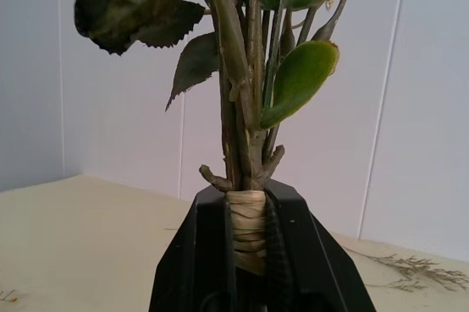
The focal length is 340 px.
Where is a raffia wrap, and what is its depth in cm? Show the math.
Location: (247, 226)
Opposite edges: (245, 190), (246, 270)
Apparent size = √((246 − 245)² + (270 − 190)²) = 80 px
Physical size ≈ 1.9 cm
Depth = focal length × physical size / apparent size = 340 × 1.9 / 80 = 8.1 cm
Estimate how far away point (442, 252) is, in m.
0.561
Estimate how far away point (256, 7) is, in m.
0.076
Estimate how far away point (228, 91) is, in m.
0.078
